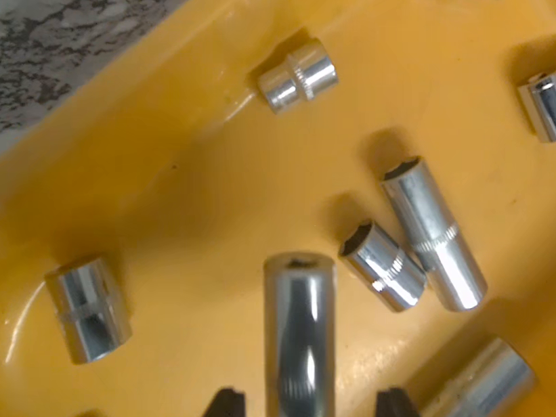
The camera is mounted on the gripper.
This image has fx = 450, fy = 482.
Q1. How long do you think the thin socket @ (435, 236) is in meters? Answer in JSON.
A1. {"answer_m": 0.051}

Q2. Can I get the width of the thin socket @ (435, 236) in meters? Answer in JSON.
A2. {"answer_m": 0.016}

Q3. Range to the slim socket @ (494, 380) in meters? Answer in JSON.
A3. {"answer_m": 0.149}

